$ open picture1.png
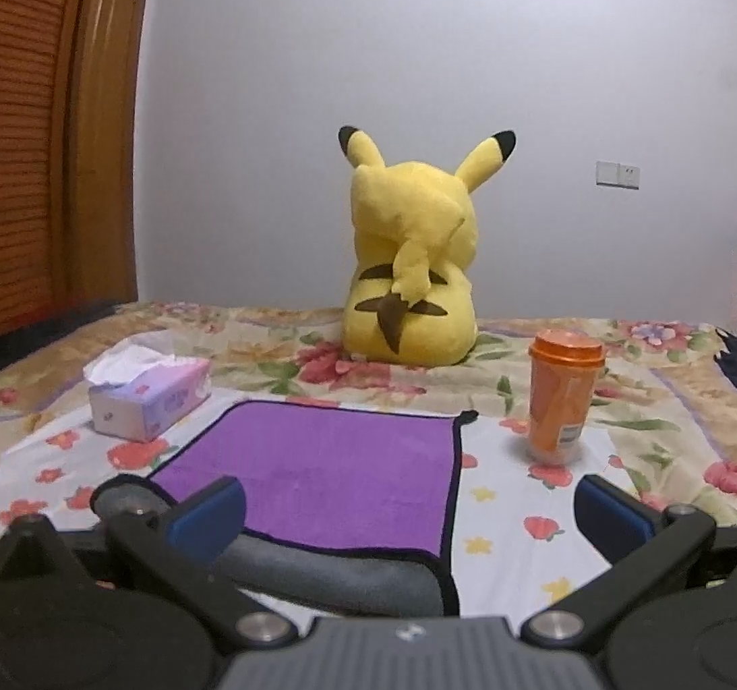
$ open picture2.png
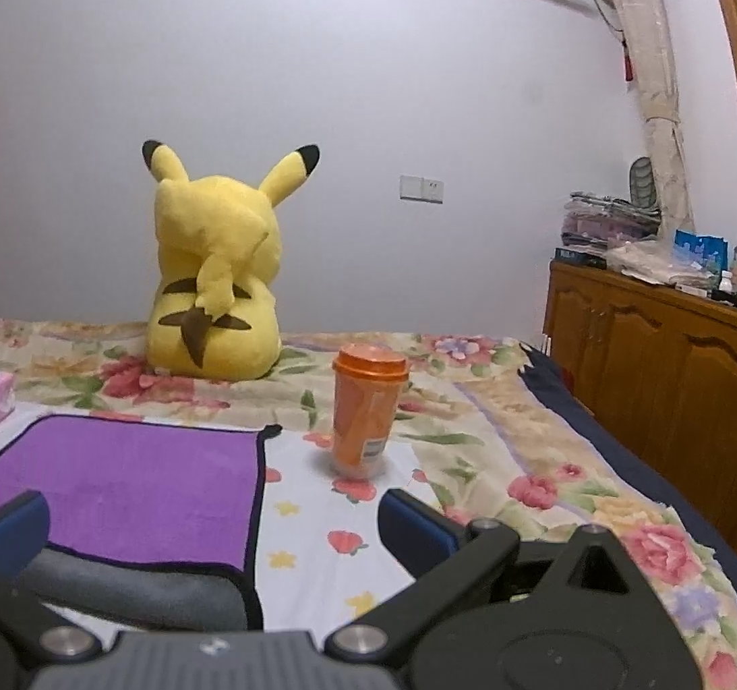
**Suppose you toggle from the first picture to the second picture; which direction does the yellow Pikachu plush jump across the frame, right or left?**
Left.

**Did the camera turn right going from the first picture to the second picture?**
Yes.

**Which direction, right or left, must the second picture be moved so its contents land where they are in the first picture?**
Right.

